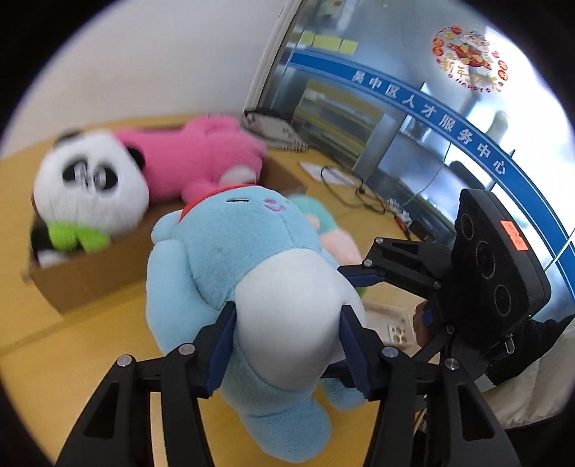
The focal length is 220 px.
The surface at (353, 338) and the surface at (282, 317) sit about 3.5 centimeters from each other.
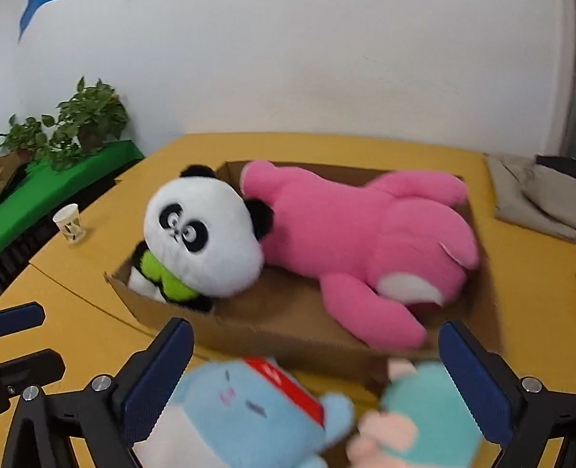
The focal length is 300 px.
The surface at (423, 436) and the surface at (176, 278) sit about 29.3 centimeters from each other.
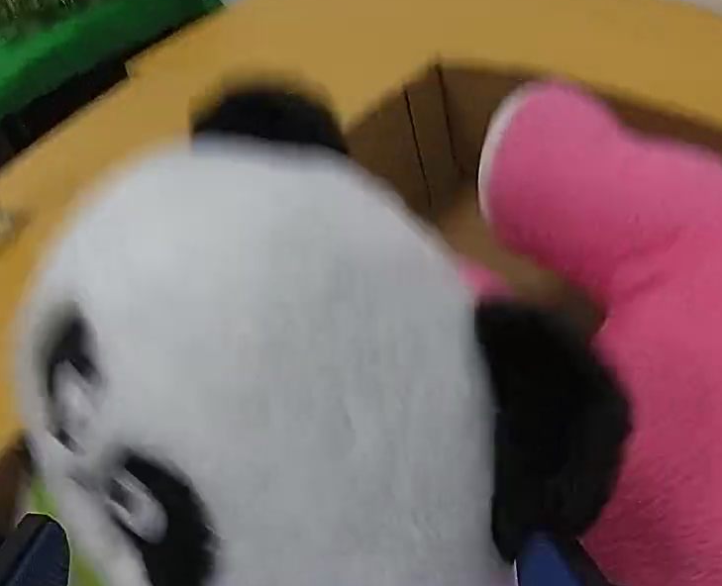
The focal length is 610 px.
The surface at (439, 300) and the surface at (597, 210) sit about 10.7 centimeters from each other.
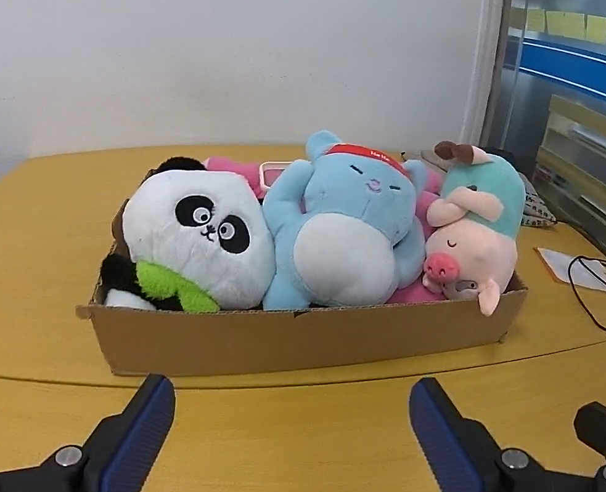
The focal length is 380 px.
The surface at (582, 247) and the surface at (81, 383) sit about 92.4 centimeters from each other.
